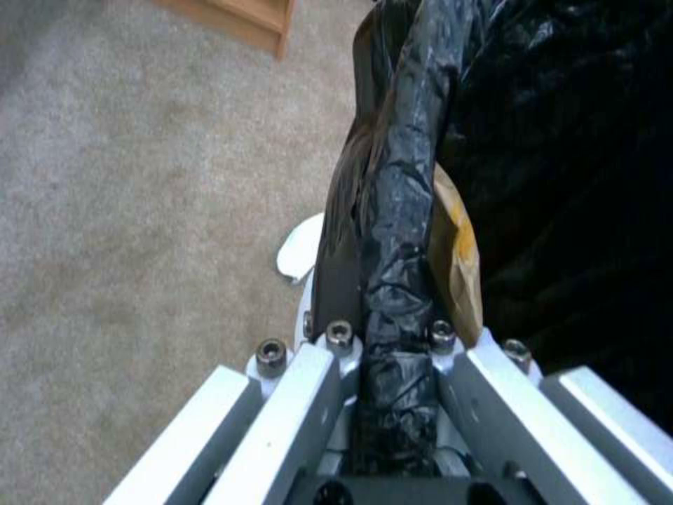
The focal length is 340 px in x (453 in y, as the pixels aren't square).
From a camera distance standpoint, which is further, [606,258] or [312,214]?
[312,214]

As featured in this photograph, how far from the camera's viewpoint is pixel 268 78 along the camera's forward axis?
81.6 centimetres

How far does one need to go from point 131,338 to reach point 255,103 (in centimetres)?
45.7

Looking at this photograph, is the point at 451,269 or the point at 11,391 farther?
the point at 11,391

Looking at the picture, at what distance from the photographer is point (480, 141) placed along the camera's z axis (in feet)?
0.702

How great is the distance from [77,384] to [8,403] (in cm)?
7.1

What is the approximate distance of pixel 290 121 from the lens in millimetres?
796

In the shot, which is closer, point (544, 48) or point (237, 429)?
point (237, 429)

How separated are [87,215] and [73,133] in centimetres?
12.7

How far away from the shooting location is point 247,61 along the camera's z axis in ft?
2.649

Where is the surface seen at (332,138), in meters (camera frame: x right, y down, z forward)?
(-0.010, -0.209, 0.832)

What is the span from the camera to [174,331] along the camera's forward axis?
1.753ft

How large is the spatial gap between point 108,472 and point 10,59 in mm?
549

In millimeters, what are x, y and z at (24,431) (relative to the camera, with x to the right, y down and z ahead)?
(-394, 168, 424)

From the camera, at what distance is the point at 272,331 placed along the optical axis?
1.960 feet

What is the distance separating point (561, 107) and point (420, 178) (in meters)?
0.148

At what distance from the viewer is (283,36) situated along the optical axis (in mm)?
820

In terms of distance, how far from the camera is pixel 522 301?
0.246 metres

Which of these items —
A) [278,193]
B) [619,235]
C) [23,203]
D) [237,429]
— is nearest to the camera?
[237,429]

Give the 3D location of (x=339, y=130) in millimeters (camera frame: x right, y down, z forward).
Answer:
(7, -230, 852)

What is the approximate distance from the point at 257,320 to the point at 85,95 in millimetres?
443

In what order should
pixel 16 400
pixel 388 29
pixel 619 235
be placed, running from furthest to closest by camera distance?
pixel 16 400 > pixel 619 235 > pixel 388 29

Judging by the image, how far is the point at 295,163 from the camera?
0.757m
